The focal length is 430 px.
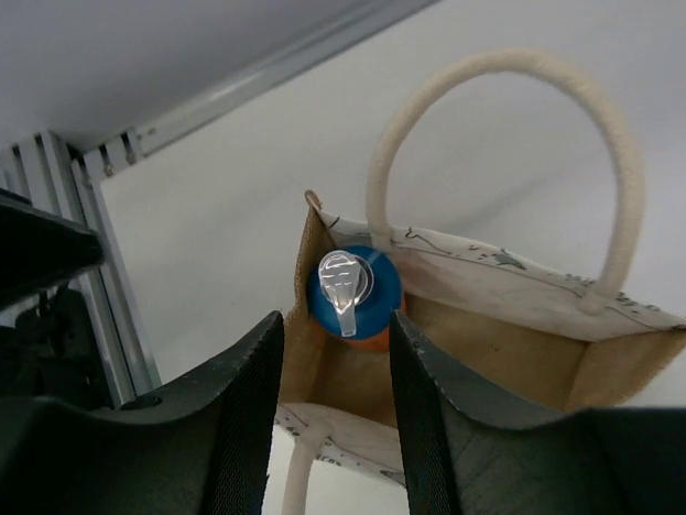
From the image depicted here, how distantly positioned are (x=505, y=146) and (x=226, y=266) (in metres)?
0.29

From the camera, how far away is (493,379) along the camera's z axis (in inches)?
13.50

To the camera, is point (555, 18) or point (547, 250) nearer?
point (547, 250)

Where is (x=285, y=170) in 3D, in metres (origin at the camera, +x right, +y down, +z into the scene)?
(-0.058, -0.088, 0.436)

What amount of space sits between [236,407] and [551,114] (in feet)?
1.39

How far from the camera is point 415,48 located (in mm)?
451

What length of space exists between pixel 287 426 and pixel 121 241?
0.32m

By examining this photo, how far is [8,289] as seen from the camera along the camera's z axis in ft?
0.42

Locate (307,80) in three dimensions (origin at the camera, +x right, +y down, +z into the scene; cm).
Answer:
(-3.8, -19.0, 46.2)

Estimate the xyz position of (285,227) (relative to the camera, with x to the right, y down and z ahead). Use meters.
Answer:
(-0.055, -0.029, 0.418)

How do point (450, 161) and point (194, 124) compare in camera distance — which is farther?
point (194, 124)

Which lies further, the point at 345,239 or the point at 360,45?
the point at 360,45

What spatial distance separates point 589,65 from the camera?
0.41 metres

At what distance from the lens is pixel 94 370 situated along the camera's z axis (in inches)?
15.77

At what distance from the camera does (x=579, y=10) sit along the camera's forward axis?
0.43 meters

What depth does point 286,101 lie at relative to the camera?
0.46 metres

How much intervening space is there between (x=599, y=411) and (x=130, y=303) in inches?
18.32

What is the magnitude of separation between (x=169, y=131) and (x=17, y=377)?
0.982 ft

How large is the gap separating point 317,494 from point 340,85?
38.9 centimetres

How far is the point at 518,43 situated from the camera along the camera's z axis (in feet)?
1.42

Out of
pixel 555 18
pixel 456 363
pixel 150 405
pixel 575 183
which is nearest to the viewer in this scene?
pixel 150 405

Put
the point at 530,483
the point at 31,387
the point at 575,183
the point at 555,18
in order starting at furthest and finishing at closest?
1. the point at 555,18
2. the point at 575,183
3. the point at 31,387
4. the point at 530,483

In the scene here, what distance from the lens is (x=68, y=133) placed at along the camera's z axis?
52.0 cm
